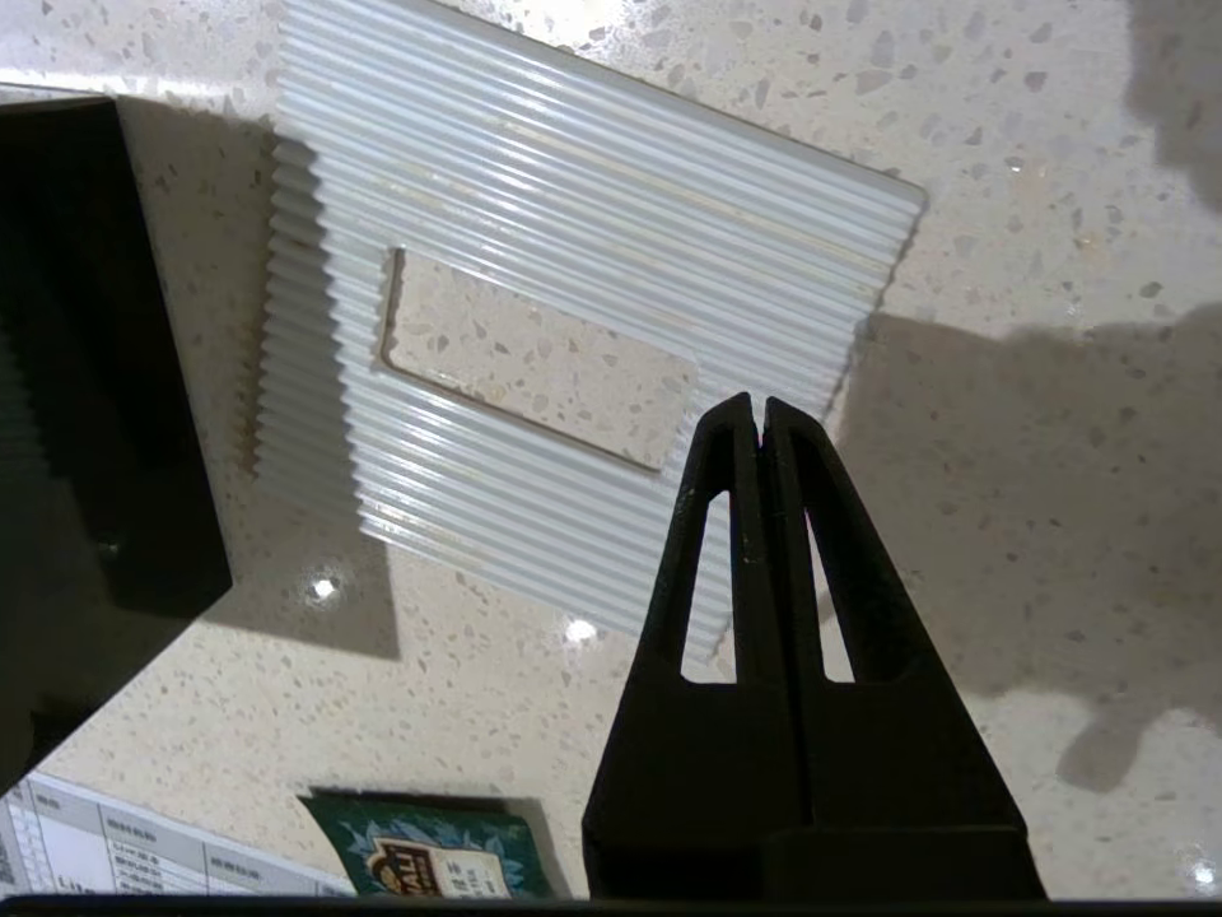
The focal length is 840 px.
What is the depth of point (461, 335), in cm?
18.8
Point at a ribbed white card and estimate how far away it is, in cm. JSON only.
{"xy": [584, 255], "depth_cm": 17.2}
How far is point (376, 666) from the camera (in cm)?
24.4
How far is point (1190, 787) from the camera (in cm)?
20.2
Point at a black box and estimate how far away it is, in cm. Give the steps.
Pixel: (12, 422)
Opposite edges: (51, 101), (51, 752)
Size in pixels = 752 - 101 = 651 px
Real size ≈ 13.9 cm
Distance = focal length × real size / size in pixels = 840 × 13.9 / 651 = 17.9 cm
